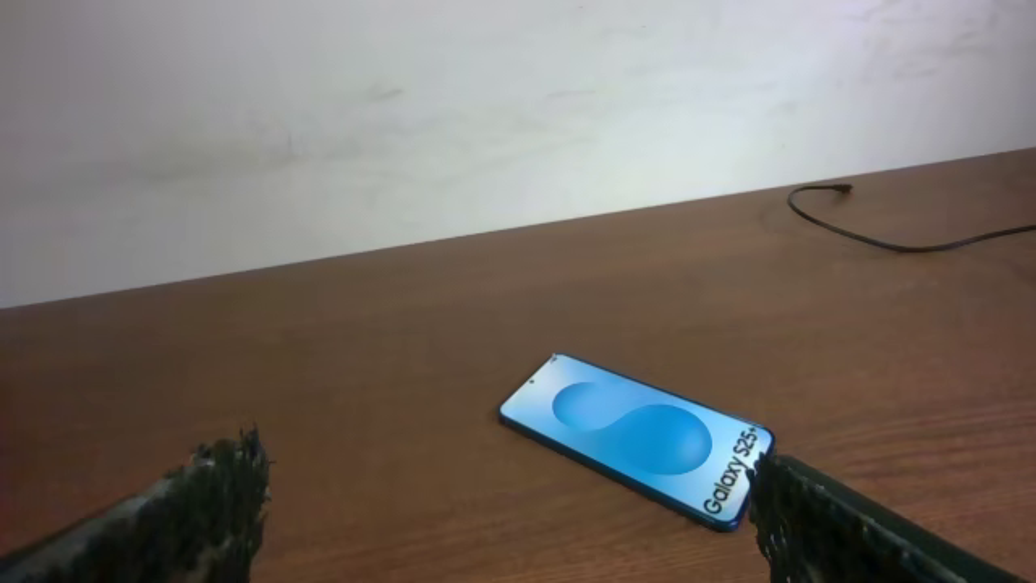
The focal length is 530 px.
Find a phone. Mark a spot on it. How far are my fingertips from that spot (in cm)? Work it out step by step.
Where the fingertips would meet: at (514, 478), depth: about 9.5 cm
Phone: at (659, 442), depth: about 31.4 cm
Ahead = object depth - fingertip depth = 31.4 - 9.5 = 21.9 cm
Right of the fingertips: about 8.5 cm
Down from the fingertips: about 5.6 cm
Distance = sqrt(ahead^2 + right^2 + down^2) = sqrt(21.9^2 + 8.5^2 + 5.6^2) = 24.1 cm
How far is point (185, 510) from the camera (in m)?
0.078
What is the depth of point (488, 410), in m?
0.363
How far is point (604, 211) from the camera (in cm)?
63.8
